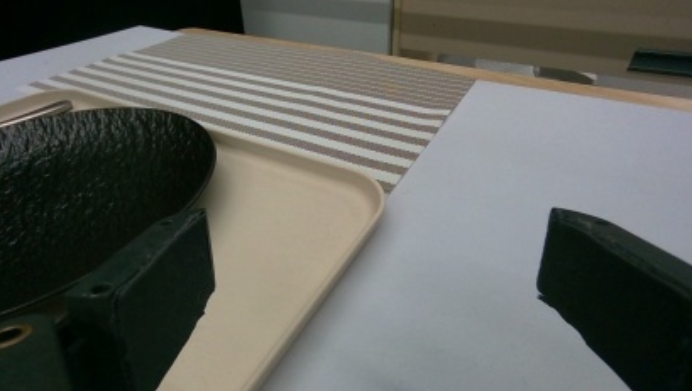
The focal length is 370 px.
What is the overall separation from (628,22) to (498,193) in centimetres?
125.3

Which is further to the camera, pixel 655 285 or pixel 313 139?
pixel 313 139

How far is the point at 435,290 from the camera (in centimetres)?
17.8

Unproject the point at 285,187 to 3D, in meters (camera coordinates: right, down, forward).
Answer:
(-0.040, -0.006, 0.243)

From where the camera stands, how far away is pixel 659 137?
0.287 m

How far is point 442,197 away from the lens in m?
0.235

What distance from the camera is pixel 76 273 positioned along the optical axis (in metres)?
0.181

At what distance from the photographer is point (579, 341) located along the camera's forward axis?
0.509 ft

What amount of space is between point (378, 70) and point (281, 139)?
18.0cm

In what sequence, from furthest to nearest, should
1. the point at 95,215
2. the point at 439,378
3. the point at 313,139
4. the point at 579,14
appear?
the point at 579,14 > the point at 313,139 > the point at 95,215 > the point at 439,378

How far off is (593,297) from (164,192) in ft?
0.736

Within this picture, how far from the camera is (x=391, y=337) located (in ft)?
0.518

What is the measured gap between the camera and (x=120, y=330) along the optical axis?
0.187 feet

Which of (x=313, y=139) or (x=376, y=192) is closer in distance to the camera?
(x=376, y=192)

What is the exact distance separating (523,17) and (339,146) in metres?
1.241

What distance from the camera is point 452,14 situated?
51.87 inches

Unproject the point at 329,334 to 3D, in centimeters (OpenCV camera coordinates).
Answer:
(-0.7, 6.1, 16.0)

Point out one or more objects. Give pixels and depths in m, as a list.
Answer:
- plate (87, 190): 0.236 m
